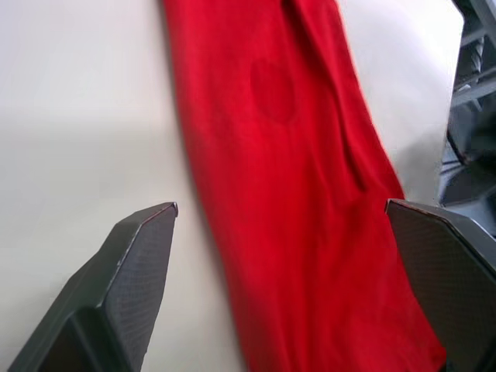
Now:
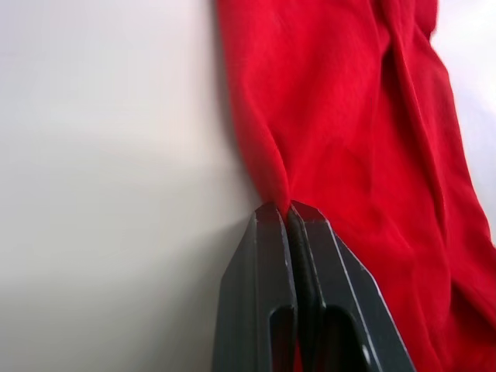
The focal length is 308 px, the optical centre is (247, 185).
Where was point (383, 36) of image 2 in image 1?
out of view
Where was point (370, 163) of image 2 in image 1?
[287, 69]
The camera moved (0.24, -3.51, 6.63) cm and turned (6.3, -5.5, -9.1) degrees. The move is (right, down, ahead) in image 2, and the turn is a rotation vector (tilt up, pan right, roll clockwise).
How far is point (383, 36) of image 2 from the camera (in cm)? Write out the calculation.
In image 1: out of view, so can't triangulate
Depth by eye ≈ 14.2 cm
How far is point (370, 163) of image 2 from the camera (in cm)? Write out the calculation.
In image 1: (287, 69)
Lens distortion: small
Corrected for the turn = (287, 69) rotated by (-6.3, 5.5, 9.1) degrees = (331, 114)
Shift in y = 114 − 163 = -49 px
Pixels from centre = 114 − 185 = -71 px
Depth = (focal length × move down − pixels from centre × move ahead) / shift = (308 × (-3.51) − (-71) × 6.63) / (-49) = (-1081.08 − (-470.73)) / (-49) = -610.35 / (-49) = 12.5 cm
